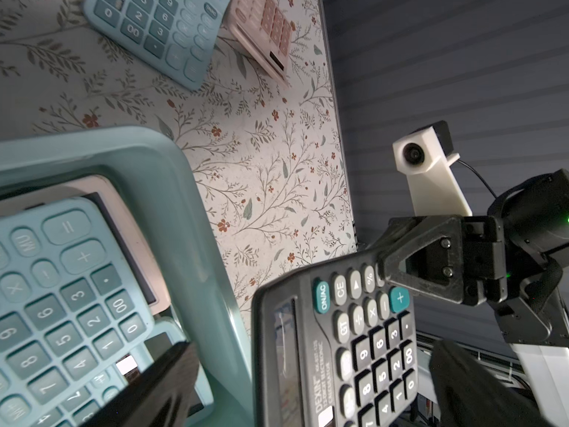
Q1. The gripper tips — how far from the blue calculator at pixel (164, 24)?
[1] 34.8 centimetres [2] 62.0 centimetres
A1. 1

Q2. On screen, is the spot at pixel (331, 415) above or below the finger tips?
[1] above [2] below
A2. 2

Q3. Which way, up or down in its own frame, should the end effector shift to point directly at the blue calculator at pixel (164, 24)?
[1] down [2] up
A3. 2

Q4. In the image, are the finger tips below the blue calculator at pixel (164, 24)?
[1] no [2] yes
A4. 2

